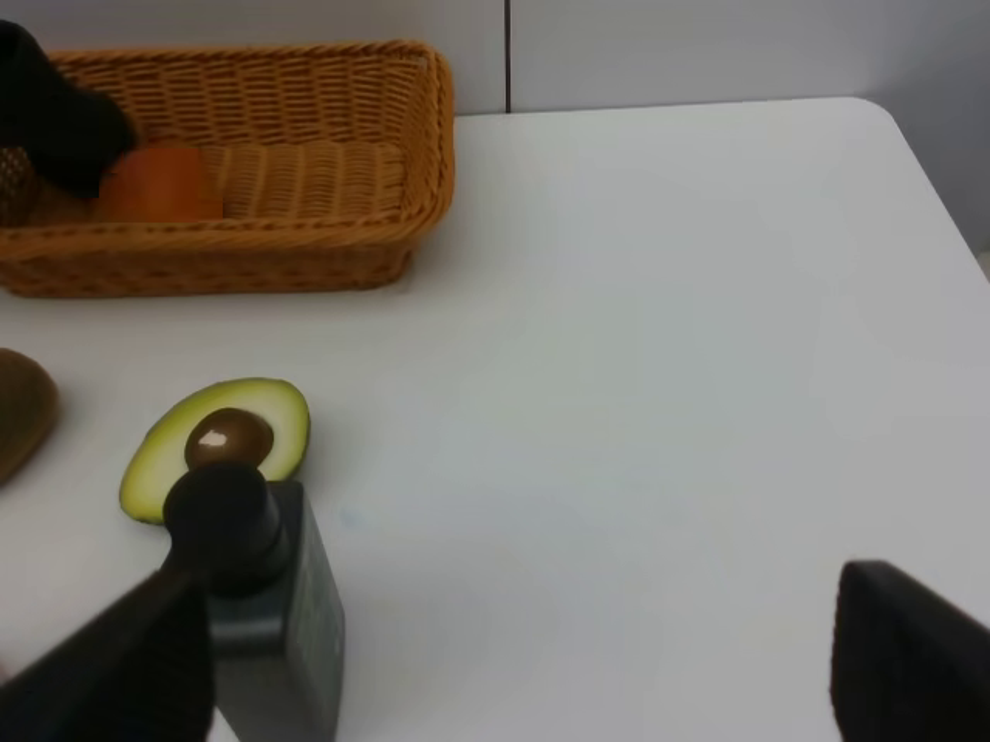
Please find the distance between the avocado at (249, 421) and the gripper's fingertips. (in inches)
Measured from the fingertips, the avocado at (249, 421) is 13.0 in away.

